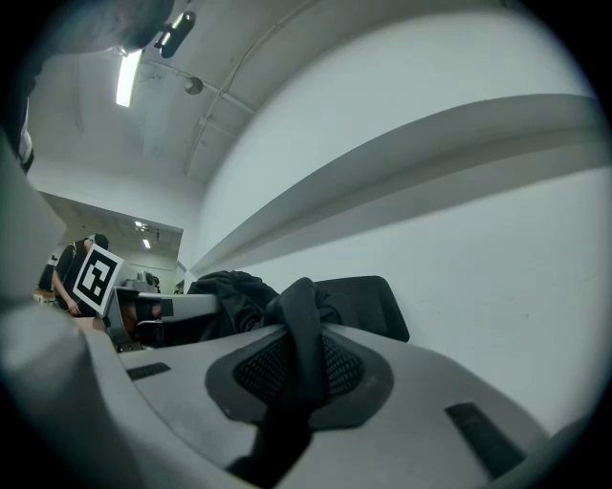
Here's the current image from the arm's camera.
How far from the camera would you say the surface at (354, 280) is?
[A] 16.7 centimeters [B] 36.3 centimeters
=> B
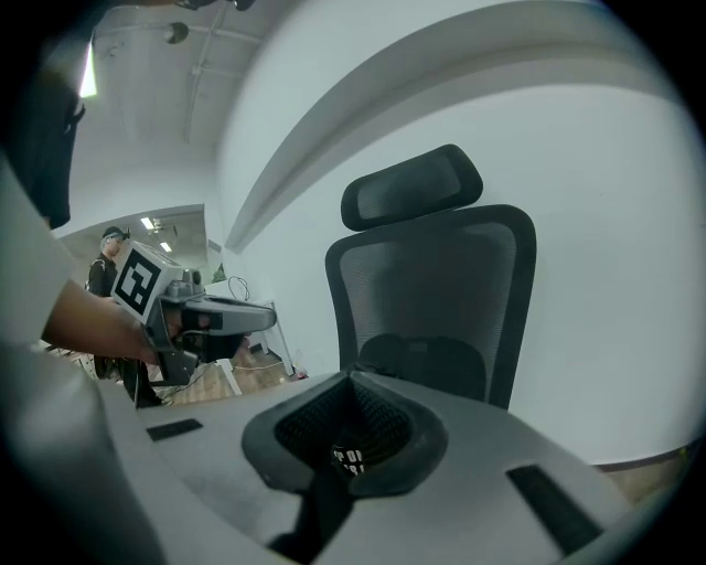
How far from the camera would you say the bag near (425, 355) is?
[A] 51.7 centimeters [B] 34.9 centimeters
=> B
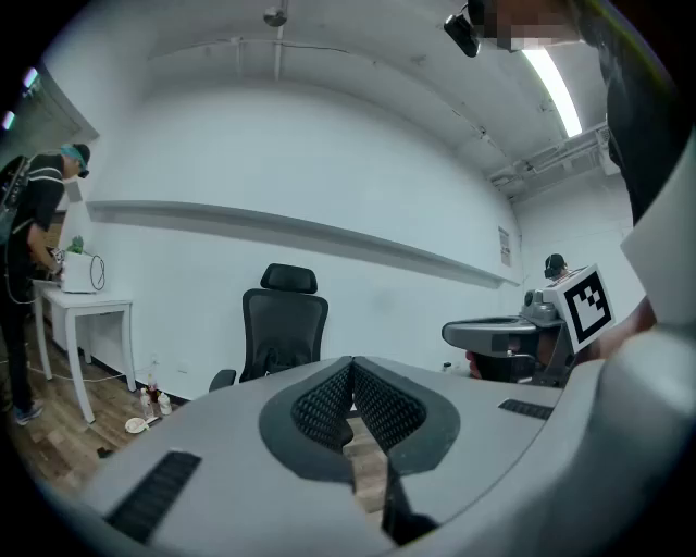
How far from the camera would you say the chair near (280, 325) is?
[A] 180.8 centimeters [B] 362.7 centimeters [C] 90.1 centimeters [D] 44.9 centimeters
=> C
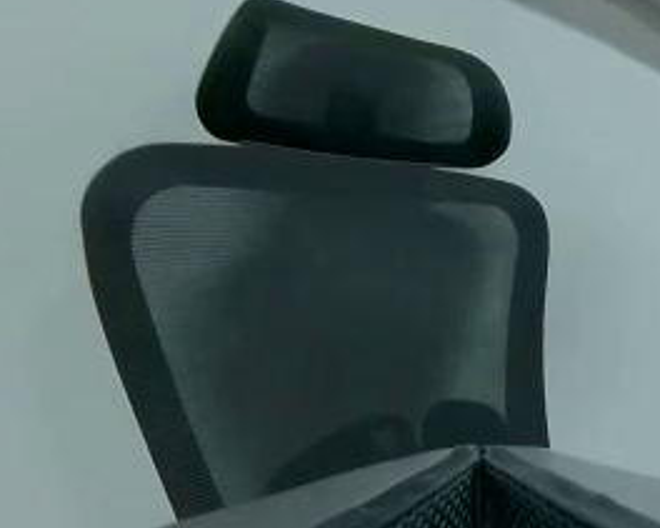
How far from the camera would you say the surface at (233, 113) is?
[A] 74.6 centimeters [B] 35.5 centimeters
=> B
